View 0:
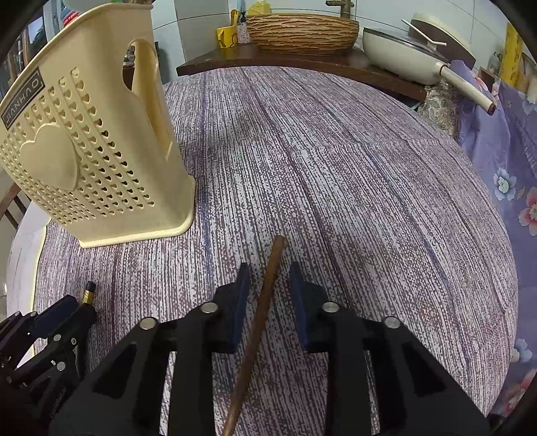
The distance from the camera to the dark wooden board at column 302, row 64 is 43.8 centimeters.
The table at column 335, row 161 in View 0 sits 18.5 centimeters from the camera.
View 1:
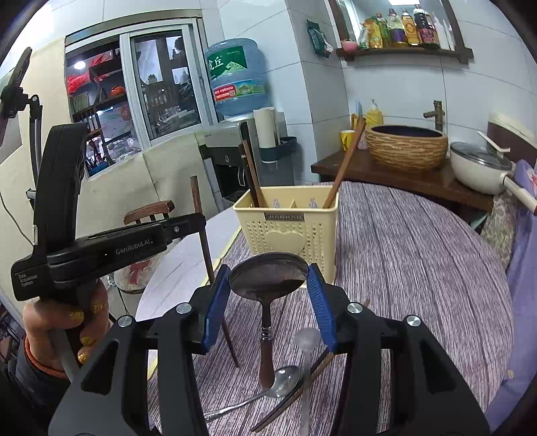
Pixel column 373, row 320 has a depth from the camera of 6.5 centimeters.
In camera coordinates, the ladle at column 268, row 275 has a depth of 11.7 centimeters.
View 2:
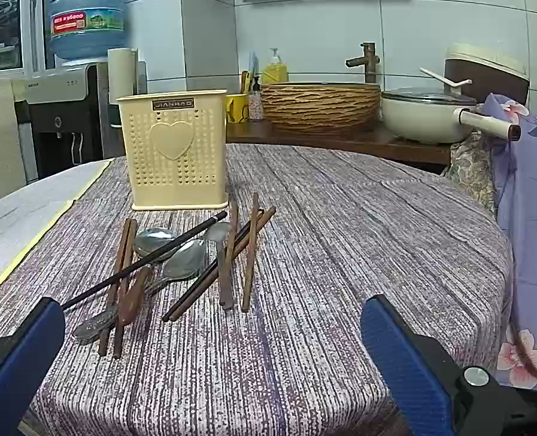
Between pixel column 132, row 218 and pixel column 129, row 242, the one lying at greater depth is pixel column 132, row 218.
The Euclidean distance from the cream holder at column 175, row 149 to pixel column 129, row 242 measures 14.2 centimeters.
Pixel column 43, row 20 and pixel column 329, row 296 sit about 135.6 centimeters from each other.
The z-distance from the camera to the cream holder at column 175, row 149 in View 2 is 45.4 centimeters.
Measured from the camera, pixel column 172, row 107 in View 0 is 28.0 centimeters away.
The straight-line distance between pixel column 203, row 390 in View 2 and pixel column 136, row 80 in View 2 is 96.4 centimeters.
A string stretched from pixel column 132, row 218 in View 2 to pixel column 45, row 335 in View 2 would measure 38.3 centimeters.
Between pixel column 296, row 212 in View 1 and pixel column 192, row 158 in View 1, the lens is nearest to pixel column 296, row 212 in View 1.
